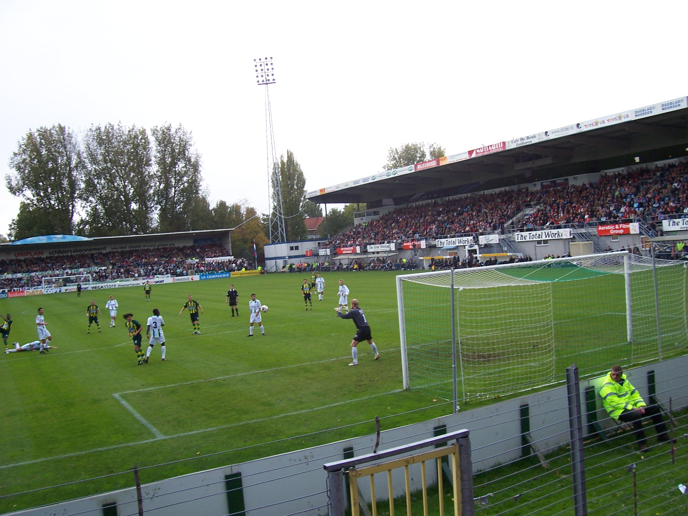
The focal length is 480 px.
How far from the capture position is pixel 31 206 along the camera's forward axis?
234 feet

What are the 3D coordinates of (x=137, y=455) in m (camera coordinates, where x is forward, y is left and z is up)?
(8.05, 3.44, -3.31)

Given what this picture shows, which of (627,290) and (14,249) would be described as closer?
(627,290)

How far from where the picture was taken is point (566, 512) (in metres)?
5.55

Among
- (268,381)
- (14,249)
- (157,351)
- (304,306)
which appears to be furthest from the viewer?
(14,249)

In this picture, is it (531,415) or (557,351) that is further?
(557,351)

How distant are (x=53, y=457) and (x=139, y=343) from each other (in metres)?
7.06

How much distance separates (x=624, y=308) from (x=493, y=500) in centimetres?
1318

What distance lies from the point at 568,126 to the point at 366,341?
91.3ft

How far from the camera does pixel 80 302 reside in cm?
3900

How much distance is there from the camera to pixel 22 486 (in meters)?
7.19

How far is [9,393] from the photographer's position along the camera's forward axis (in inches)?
504

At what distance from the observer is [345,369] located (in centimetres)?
1247

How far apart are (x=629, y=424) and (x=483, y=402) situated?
3.07m

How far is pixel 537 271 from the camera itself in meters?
13.5

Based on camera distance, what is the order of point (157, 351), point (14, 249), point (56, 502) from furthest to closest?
point (14, 249) → point (157, 351) → point (56, 502)

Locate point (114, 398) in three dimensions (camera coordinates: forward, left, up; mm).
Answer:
(11641, 5529, -3382)

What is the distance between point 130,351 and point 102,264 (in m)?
55.0

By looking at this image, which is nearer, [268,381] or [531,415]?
[531,415]

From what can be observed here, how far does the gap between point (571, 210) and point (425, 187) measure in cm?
2167

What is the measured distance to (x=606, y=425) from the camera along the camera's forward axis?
7352mm

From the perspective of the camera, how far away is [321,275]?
172 feet

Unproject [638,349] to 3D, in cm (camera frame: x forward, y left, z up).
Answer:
(1187, -725, -224)
